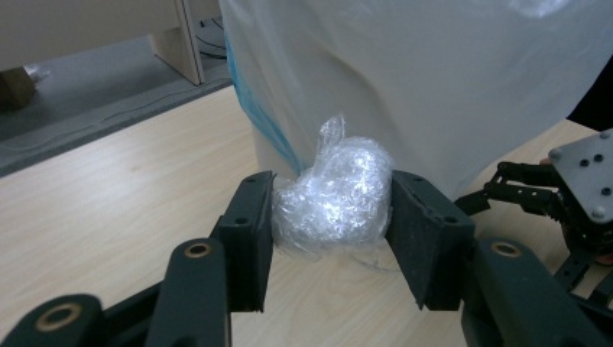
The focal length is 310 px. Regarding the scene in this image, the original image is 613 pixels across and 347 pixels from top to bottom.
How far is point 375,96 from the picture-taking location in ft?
0.550

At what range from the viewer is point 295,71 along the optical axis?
0.187 m

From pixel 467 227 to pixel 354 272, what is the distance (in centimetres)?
21.9

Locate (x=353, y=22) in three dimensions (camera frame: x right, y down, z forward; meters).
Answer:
(0.022, -0.070, 0.144)

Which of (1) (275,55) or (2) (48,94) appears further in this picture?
(2) (48,94)

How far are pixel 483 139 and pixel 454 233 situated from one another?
0.115 m

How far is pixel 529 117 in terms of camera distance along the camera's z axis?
154mm

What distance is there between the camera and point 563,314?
51 millimetres

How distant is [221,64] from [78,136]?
83.5 centimetres

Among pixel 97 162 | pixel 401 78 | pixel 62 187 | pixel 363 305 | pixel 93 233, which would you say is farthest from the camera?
pixel 97 162

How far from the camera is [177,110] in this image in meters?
0.444

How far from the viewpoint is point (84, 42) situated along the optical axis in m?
1.214

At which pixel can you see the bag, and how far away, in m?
[435,74], 0.143 m

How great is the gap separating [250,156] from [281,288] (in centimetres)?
17.1

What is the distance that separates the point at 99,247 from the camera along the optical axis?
0.938 feet

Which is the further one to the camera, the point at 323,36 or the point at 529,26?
the point at 323,36

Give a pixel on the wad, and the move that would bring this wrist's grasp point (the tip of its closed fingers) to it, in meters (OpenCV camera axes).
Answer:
(333,195), offset (-0.002, 0.000, -0.016)

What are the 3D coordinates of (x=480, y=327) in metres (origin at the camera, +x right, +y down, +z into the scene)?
(0.037, 0.033, 0.066)

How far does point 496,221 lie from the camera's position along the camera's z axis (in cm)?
32.5
